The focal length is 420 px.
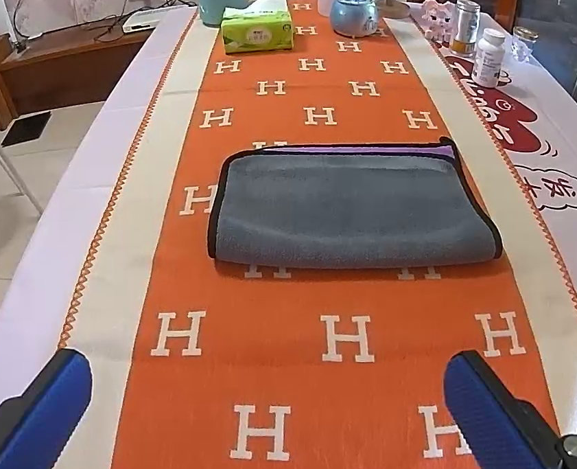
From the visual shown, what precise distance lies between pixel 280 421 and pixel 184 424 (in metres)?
0.078

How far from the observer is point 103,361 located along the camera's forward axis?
343 millimetres

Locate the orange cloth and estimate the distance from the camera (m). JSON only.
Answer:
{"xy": [266, 387], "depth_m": 0.331}

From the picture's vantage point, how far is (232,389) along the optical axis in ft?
1.082

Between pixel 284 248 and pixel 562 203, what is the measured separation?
0.376m

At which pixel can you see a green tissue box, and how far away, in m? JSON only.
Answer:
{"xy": [257, 30], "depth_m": 0.720}

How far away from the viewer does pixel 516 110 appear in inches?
24.44

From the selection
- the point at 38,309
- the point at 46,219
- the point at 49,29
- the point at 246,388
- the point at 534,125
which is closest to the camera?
the point at 246,388

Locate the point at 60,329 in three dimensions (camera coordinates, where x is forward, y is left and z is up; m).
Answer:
(0.365, 0.224, -0.094)

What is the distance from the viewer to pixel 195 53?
766mm

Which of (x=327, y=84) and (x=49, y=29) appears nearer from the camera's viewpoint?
(x=327, y=84)

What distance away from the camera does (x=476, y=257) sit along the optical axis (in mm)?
397

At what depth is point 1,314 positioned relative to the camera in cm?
37.3

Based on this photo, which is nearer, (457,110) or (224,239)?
(224,239)

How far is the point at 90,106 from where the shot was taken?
210.6 centimetres

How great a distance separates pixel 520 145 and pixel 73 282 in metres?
0.620

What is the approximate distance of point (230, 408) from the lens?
31.9 cm

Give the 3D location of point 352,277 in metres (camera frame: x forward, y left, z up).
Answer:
(0.404, -0.062, -0.041)

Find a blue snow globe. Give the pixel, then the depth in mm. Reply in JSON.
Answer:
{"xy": [355, 3], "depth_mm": 754}

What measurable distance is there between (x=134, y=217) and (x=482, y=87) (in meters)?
0.616

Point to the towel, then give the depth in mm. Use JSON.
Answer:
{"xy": [352, 209], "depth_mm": 448}
